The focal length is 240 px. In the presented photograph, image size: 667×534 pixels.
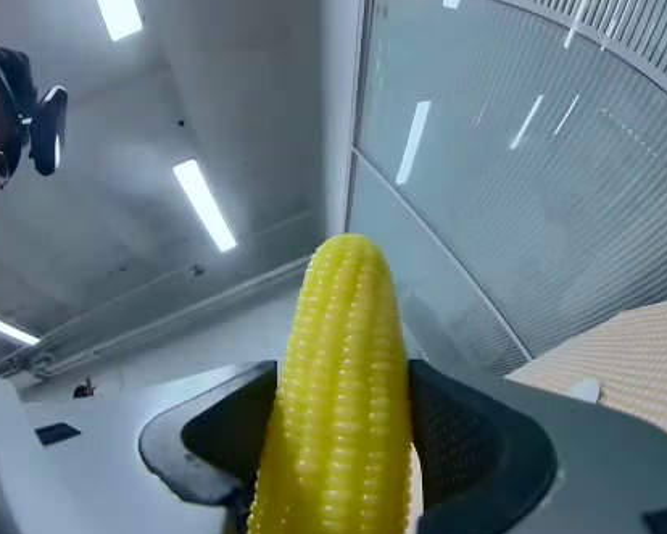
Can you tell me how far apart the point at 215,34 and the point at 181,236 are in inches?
94.07

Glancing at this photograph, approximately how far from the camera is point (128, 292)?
114.14 inches

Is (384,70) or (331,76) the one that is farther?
(331,76)

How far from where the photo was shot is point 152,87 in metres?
1.55

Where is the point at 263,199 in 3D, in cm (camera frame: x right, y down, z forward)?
(-92.8, -88.1, 306.1)

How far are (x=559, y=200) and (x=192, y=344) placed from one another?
405.7 cm

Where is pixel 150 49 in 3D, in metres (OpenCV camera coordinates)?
(-1.554, -1.765, 1.288)

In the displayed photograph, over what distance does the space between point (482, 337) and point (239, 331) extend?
10.036 ft

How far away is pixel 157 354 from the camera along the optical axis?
10.310ft

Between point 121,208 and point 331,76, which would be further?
point 121,208

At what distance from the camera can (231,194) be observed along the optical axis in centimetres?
280.3

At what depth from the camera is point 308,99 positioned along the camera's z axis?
1923 millimetres

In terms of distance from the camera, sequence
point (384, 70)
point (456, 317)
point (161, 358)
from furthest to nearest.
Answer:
point (161, 358) → point (456, 317) → point (384, 70)

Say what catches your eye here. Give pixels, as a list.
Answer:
- corn cob (334, 454)

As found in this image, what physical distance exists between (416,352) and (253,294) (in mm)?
2428

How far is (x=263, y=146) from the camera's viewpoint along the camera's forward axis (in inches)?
97.03

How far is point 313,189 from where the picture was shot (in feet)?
9.42

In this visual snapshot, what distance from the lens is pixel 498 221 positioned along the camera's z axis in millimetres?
863
